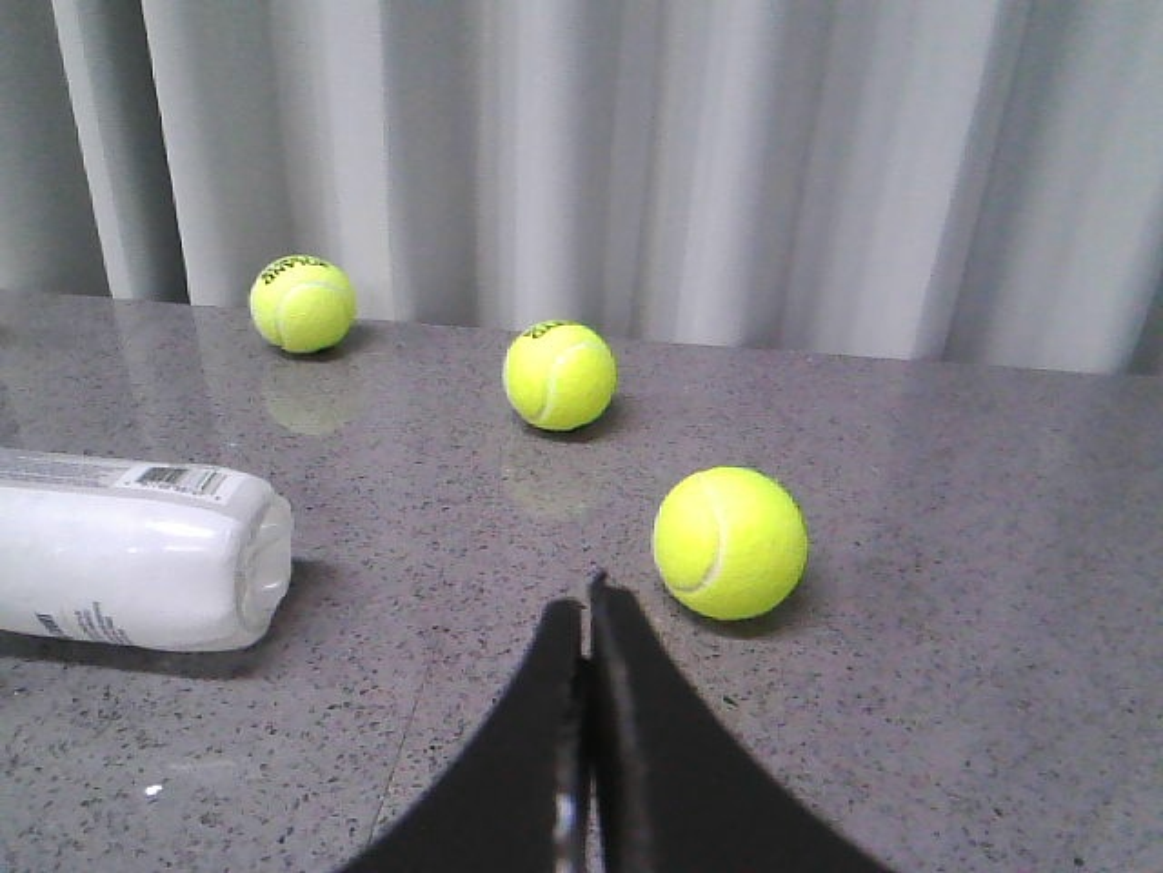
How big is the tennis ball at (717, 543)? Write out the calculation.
Physical span ≈ 6.6 cm
Edges: (653, 543), (807, 543)
Apparent span = 807 - 653 = 154 px
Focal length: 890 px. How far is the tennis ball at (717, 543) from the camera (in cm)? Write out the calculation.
Distance = focal length × physical span / apparent span = 890 × 6.6 / 154 = 38.1 cm
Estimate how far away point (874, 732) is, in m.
0.34
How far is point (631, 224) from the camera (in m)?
0.67
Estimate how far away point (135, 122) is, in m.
0.66
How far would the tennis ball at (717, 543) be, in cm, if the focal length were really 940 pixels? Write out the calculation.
Distance = focal length × physical span / apparent span = 940 × 6.6 / 154 = 40.3 cm
